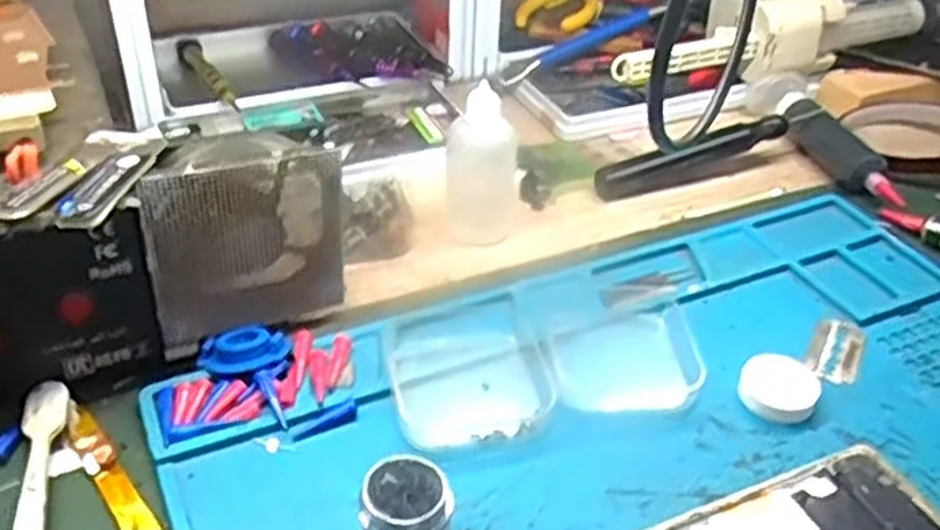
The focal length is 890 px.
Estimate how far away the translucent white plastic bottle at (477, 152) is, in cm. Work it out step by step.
Edges: (483, 79), (482, 245)
Physical size: about 8.2 cm
Size in the image = sqrt((483 - 482)^2 + (245 - 79)^2) = 166 px
Distance = focal length * physical size / size in the image = 890 * 8.2 / 166 = 44.0 cm
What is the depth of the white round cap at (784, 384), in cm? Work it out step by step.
Edges: (736, 388), (822, 388)
Physical size: about 3.6 cm
Size in the image = 822 - 736 = 86 px
Distance = focal length * physical size / size in the image = 890 * 3.6 / 86 = 37.3 cm
